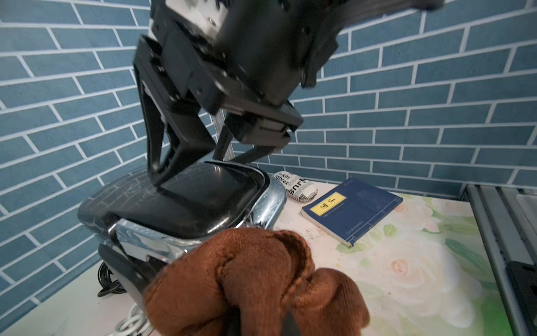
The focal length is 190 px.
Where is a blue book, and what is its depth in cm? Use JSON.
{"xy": [351, 210], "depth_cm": 41.2}
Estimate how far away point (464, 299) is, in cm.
25.0
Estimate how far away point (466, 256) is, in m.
0.295
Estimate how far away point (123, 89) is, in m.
0.488
